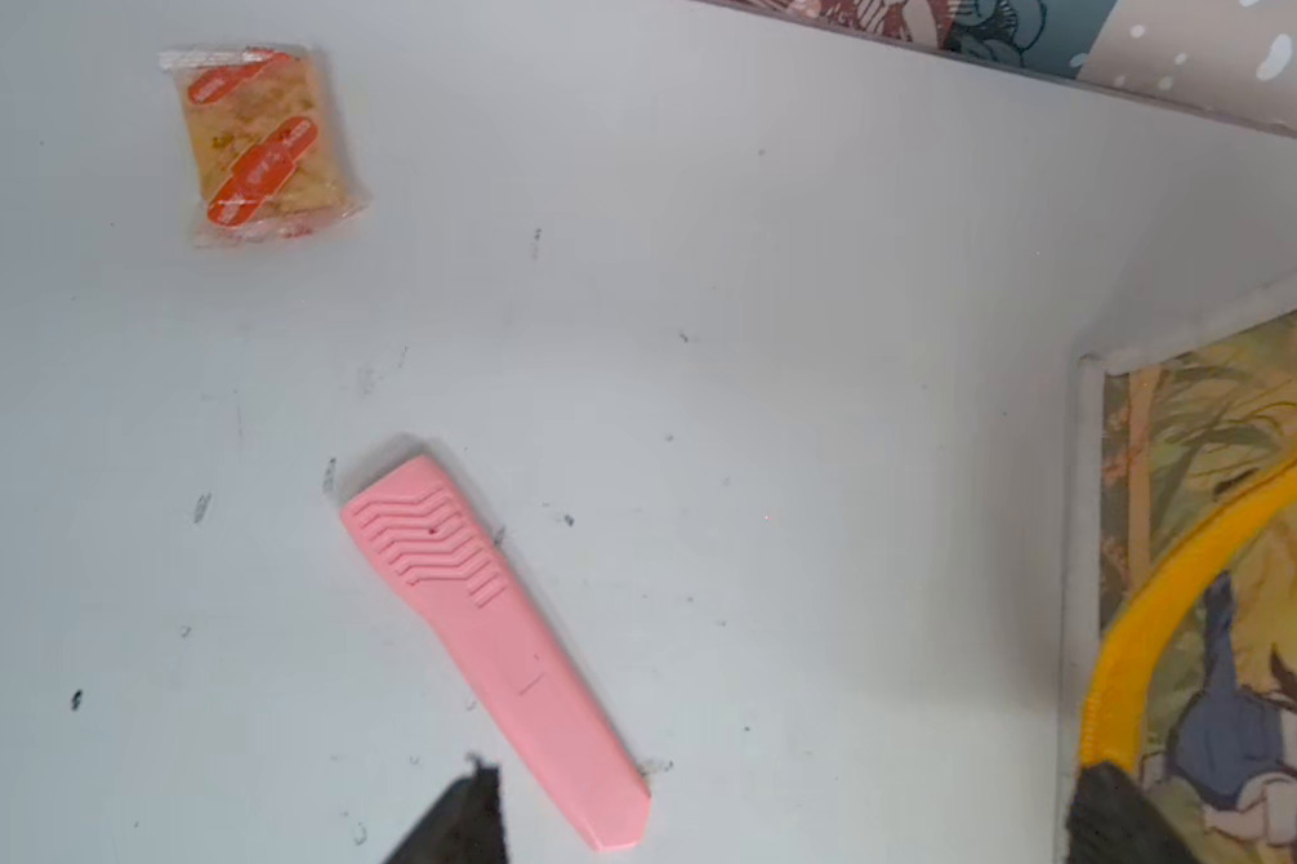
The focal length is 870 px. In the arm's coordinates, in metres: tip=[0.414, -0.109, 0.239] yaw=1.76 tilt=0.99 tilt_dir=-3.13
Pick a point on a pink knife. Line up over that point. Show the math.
Pink knife: at (500, 650)
Going straight down, the gripper lands at: (600, 814)
Error right in the picture ≈ -0.038 m
Error up in the picture ≈ 0.045 m
Picture right, in the arm's axes = (cos(yaw), sin(yaw)) = (cos(1.76), sin(1.76)) = (-0.188, 0.982)
Picture up, in the arm's axes = (-sin(yaw), cos(yaw)) = (-0.982, -0.188)
Move = error right · picture right + error up · picture up = -0.038 · (-0.188, 0.982) + 0.045 · (-0.982, -0.188) = (-0.037, -0.046) m
New position = tip + move = (0.414, -0.109) + (-0.037, -0.046) = (0.377, -0.155) m
Length of the move = √((-0.037)² + (-0.046)²) = 0.059 m
Lined up before the move (within 0.02 m)? 0.059 ≥ 0.02, so no
